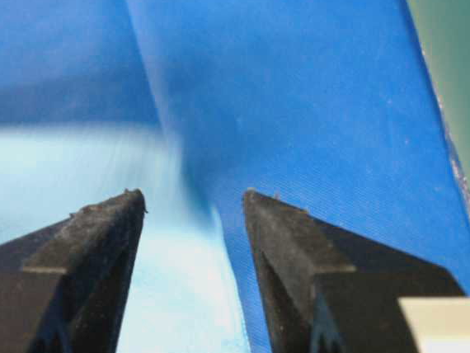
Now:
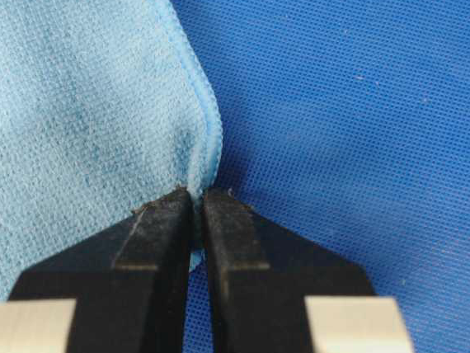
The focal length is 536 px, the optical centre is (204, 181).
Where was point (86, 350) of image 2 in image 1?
on the gripper
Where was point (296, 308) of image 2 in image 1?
on the gripper
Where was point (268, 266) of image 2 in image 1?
on the gripper
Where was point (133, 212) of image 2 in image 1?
moved
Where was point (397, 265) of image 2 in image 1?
out of view
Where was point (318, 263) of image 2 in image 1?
on the gripper
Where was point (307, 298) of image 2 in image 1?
on the gripper
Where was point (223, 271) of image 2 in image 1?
on the gripper
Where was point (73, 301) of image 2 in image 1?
on the gripper
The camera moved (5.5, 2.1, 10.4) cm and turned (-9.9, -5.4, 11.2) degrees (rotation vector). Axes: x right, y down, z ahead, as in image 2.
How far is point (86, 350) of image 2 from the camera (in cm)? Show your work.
In image 1: it moves with the camera, so can't triangulate
Depth by eye ≈ 7.0 cm
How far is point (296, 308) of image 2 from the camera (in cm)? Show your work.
In image 1: it moves with the camera, so can't triangulate
Depth by eye ≈ 7.7 cm
